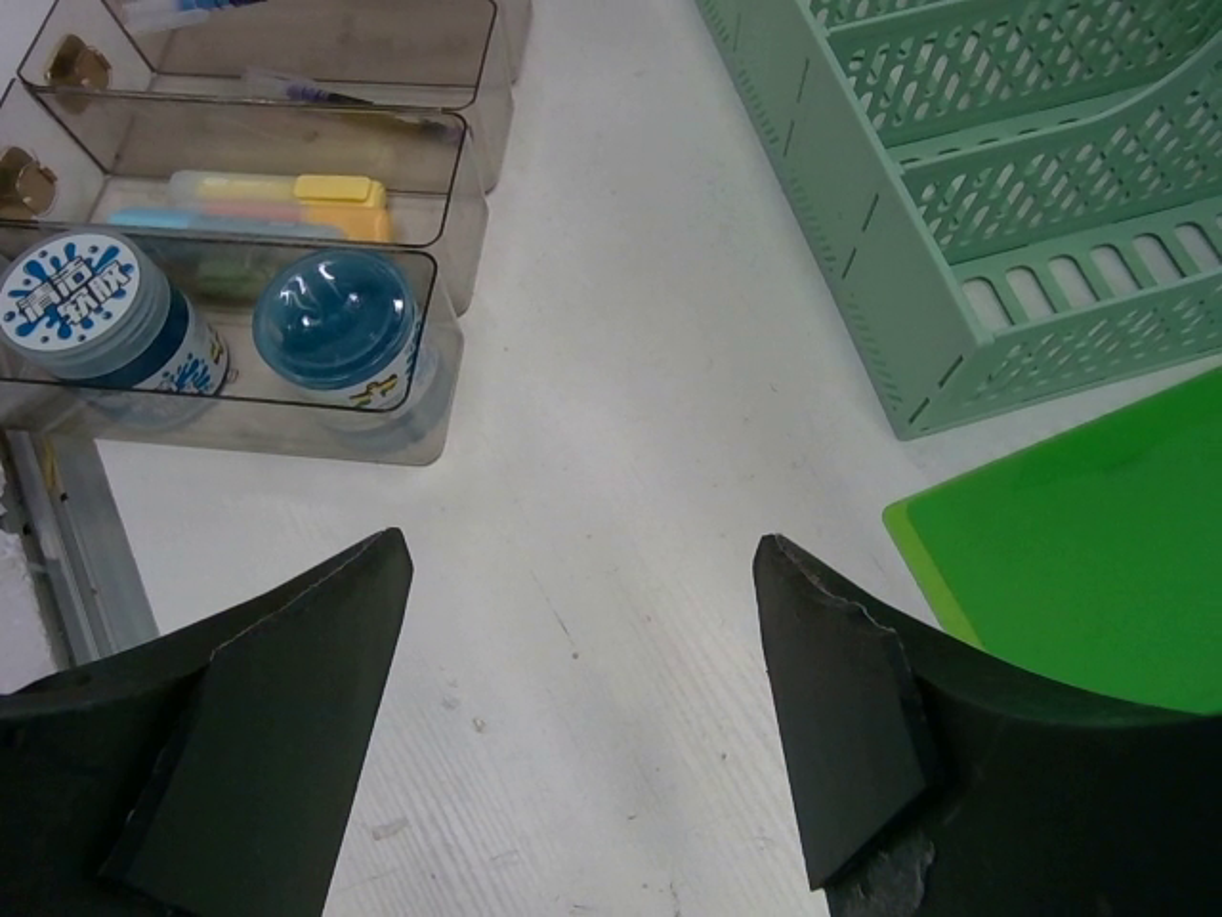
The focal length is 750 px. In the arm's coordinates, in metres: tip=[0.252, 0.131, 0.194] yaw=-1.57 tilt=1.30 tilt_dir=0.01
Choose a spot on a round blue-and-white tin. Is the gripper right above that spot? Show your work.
Round blue-and-white tin: at (90, 310)
Where the gripper would land: (600, 681)
Offset right in the image ≈ -0.209 m
Offset up in the image ≈ 0.134 m
Image right, in the arm's axes = (cos(yaw), sin(yaw)) = (cos(-1.57), sin(-1.57)) = (0.001, -1.000)
Image up, in the arm's axes = (-sin(yaw), cos(yaw)) = (1.000, 0.001)
Move = offset right × image right + offset up × image up = -0.209 × (0.001, -1.000) + 0.134 × (1.000, 0.001) = (0.134, 0.209) m
Goal = tip + move = (0.252, 0.131) + (0.134, 0.209) = (0.386, 0.340) m
Distance to move = √(0.134² + 0.209²) = 0.248 m
Lined up (within 0.02 m)? 0.248 ≥ 0.02, so no
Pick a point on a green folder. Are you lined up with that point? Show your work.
Green folder: at (1066, 558)
Where the gripper would land: (600, 681)
Offset right in the image ≈ 0.204 m
Offset up in the image ≈ 0.052 m
Image right, in the arm's axes = (cos(yaw), sin(yaw)) = (cos(-1.57), sin(-1.57)) = (0.001, -1.000)
Image up, in the arm's axes = (-sin(yaw), cos(yaw)) = (1.000, 0.001)
Move = offset right × image right + offset up × image up = 0.204 × (0.001, -1.000) + 0.052 × (1.000, 0.001) = (0.052, -0.204) m
Goal = tip + move = (0.252, 0.131) + (0.052, -0.204) = (0.304, -0.073) m
Distance to move = √(0.052² + (-0.204)²) = 0.211 m
Lined up (within 0.02 m)? 0.211 ≥ 0.02, so no
